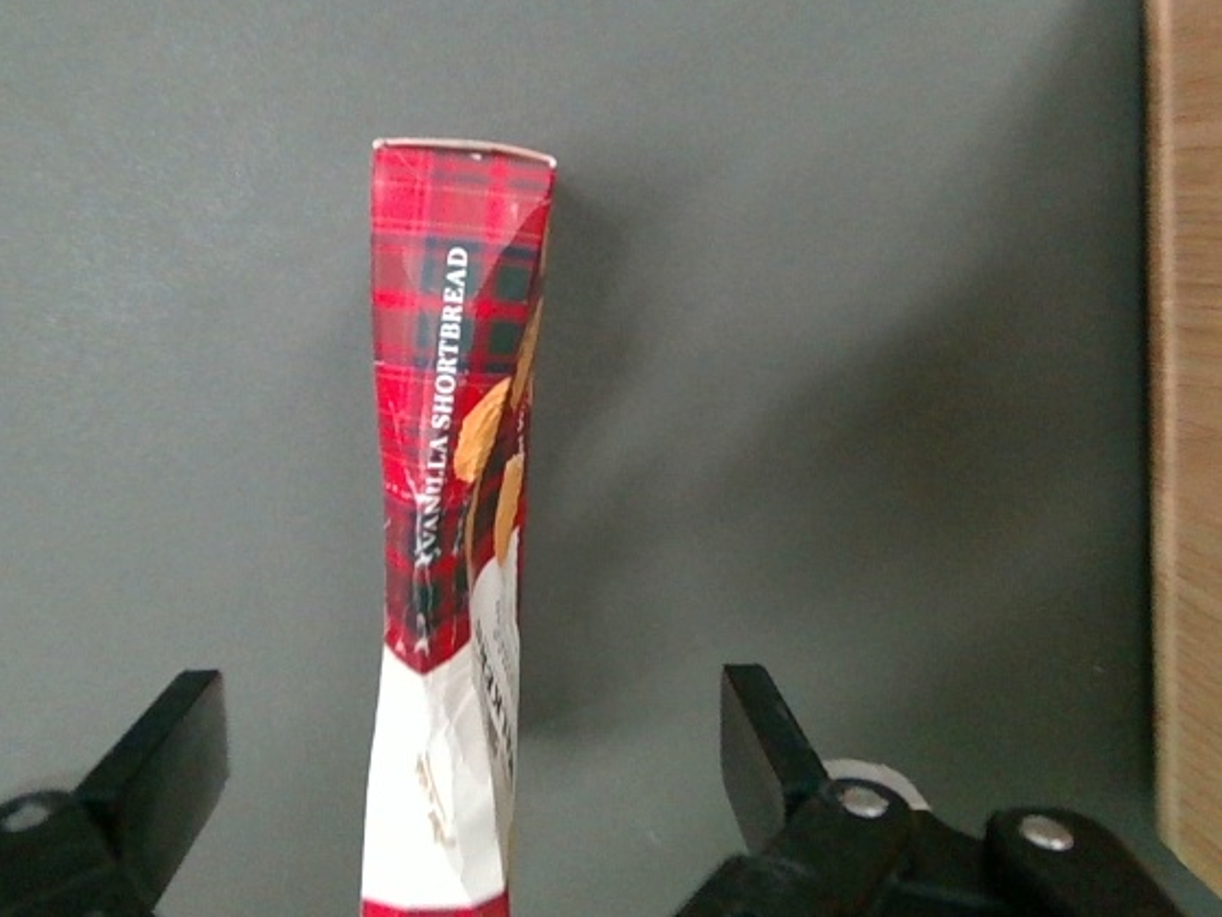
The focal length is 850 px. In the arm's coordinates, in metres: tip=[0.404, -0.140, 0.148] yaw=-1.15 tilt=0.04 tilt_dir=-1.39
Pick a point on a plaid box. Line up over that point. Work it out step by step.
Plaid box: at (461, 459)
Where the gripper would land: (471, 593)
Error right in the image ≈ -0.001 m
Error up in the image ≈ 0.034 m
Image right, in the arm's axes = (cos(yaw), sin(yaw)) = (cos(-1.15), sin(-1.15)) = (0.408, -0.913)
Image up, in the arm's axes = (-sin(yaw), cos(yaw)) = (0.913, 0.408)
Move = error right × image right + error up × image up = -0.001 × (0.408, -0.913) + 0.034 × (0.913, 0.408) = (0.031, 0.015) m
Goal = tip + move = (0.404, -0.140) + (0.031, 0.015) = (0.435, -0.125) m
Distance to move = √(0.031² + 0.015²) = 0.034 m
Already lined up (within 0.02 m)? 0.034 ≥ 0.02, so no
